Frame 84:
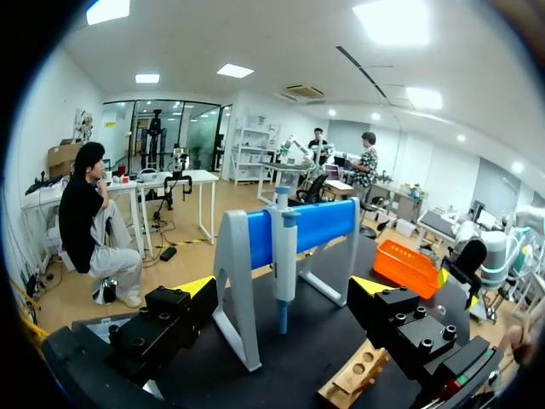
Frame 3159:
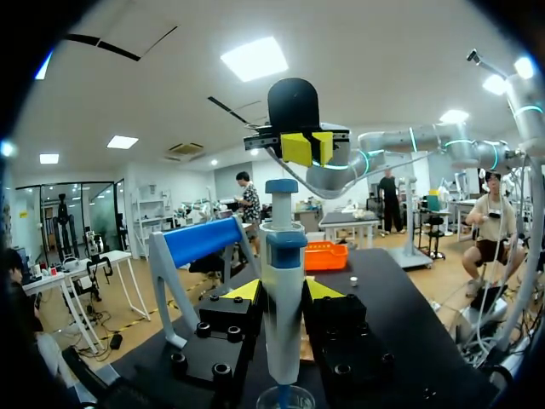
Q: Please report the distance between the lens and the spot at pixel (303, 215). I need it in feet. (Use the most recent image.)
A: 13.7ft
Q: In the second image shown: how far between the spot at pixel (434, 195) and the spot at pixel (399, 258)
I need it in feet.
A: 3.6ft
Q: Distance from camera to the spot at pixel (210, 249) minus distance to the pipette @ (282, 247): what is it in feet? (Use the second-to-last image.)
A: 5.3ft
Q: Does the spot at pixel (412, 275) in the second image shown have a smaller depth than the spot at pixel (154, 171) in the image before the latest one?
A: no
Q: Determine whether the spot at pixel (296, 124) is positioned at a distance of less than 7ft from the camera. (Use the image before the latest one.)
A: no
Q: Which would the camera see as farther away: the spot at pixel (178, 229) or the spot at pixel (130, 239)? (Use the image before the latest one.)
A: the spot at pixel (178, 229)
